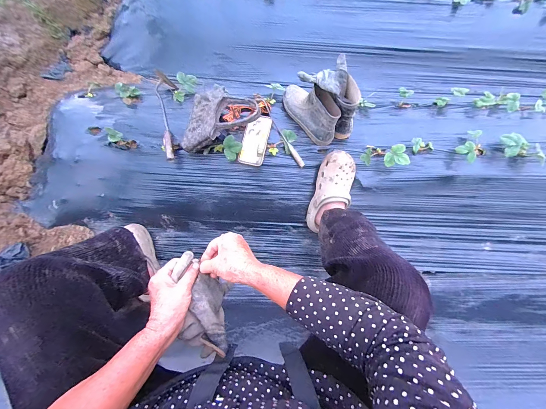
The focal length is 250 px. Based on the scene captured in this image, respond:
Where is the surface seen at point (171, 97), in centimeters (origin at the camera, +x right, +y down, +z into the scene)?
(-33.0, -34.7, 80.3)

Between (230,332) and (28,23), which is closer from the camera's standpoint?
(230,332)

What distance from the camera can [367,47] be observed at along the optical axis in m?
1.21

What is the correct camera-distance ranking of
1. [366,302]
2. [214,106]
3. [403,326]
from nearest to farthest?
1. [403,326]
2. [366,302]
3. [214,106]

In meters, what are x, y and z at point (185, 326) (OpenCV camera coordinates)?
(-0.151, 0.210, 0.428)

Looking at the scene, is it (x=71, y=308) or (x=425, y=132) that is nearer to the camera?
(x=71, y=308)

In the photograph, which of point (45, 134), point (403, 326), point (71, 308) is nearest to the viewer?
point (403, 326)

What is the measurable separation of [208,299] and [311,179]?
49.2 cm

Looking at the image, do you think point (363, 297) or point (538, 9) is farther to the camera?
point (538, 9)

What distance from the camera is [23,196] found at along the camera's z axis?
2.620 ft

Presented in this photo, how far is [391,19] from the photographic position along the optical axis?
114.5cm

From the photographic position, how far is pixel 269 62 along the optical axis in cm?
121.3

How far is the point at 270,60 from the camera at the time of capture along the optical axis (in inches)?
47.94

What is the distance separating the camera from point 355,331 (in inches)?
12.43

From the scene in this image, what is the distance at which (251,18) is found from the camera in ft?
3.70

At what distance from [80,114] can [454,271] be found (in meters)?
1.31

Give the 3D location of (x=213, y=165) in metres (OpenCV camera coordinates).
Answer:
(-0.187, -0.124, 0.777)

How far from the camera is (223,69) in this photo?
1171mm

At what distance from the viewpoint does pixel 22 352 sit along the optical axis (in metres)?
0.33

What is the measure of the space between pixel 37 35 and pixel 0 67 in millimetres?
228

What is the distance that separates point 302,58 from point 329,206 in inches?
33.53

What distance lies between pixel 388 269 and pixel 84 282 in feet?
1.63

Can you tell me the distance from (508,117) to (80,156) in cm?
137.6
